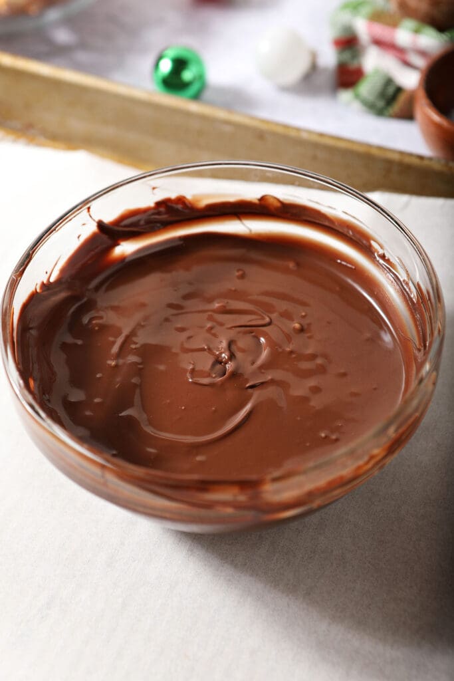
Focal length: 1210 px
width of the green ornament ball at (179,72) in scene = 29 millimetres
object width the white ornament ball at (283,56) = 31 millimetres
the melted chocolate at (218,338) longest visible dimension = 149 millimetres
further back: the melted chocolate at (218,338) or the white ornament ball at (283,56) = the white ornament ball
